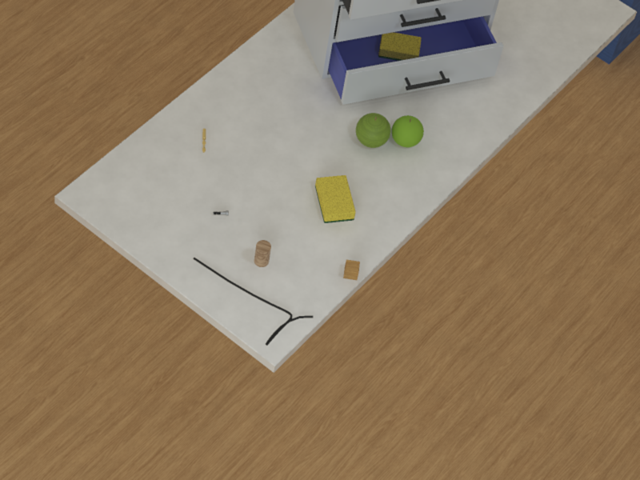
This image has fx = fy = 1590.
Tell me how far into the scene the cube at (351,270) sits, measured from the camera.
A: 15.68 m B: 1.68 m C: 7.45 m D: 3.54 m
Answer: D
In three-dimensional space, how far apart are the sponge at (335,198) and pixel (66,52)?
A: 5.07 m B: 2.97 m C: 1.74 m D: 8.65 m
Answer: C
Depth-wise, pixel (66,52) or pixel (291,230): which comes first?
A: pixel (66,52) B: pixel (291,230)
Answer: B
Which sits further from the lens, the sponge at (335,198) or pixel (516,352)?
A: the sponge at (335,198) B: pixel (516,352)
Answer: B
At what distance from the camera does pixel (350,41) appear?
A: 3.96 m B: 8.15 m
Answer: A
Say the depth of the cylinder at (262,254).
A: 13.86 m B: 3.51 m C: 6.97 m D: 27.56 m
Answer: B
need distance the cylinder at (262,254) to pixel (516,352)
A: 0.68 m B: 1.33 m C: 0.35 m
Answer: B
